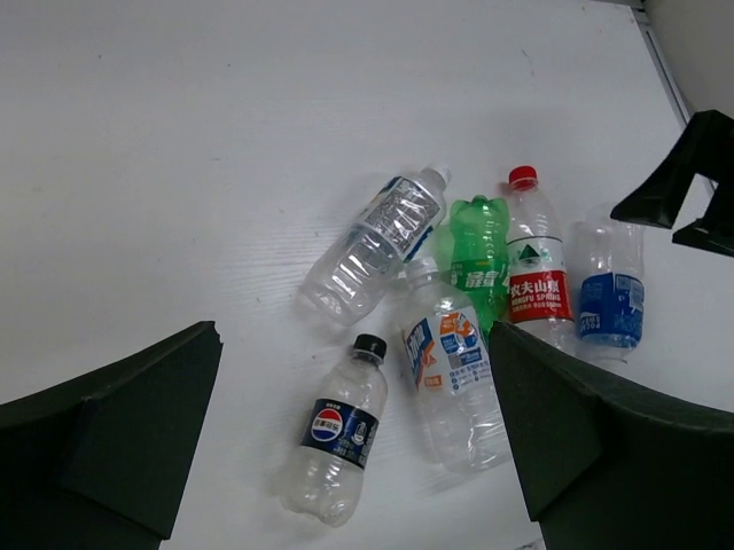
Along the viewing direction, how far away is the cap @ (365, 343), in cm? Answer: roughly 40.6 cm
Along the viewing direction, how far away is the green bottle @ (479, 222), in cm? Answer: roughly 45.2 cm
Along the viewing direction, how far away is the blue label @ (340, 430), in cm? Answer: roughly 35.2 cm
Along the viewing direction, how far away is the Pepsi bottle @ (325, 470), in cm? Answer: roughly 33.8 cm
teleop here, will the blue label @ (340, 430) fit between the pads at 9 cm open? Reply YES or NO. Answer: YES
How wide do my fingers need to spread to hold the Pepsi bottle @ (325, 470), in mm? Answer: roughly 54 mm
